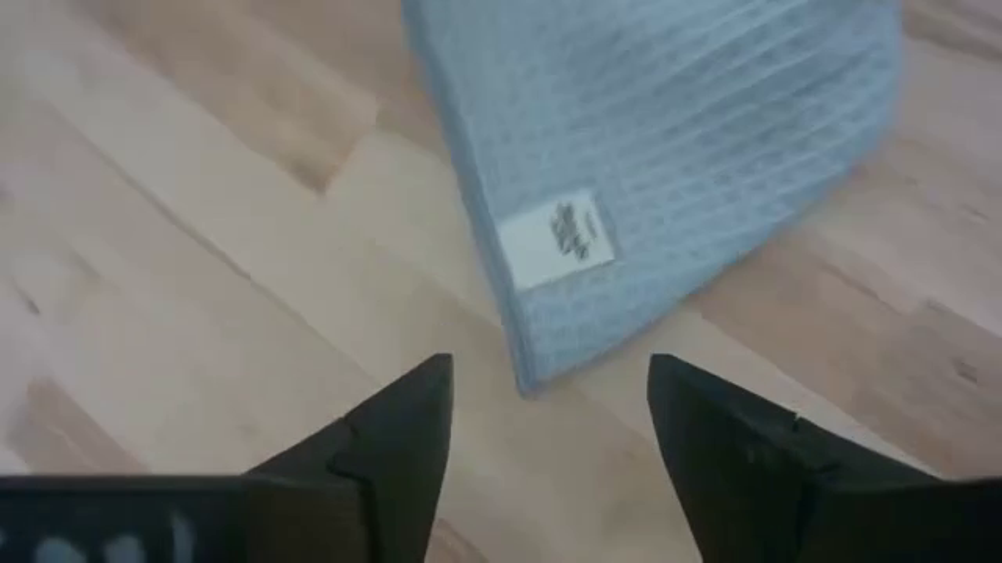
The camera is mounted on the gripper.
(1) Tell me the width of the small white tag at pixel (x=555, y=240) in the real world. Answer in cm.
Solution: About 3.5 cm.
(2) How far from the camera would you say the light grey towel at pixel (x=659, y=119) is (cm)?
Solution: It's roughly 17.4 cm from the lens.
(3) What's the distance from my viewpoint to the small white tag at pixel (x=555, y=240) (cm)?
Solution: It's about 17.7 cm away.
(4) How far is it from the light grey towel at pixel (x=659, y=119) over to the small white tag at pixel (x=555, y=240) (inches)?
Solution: About 2.2 in.
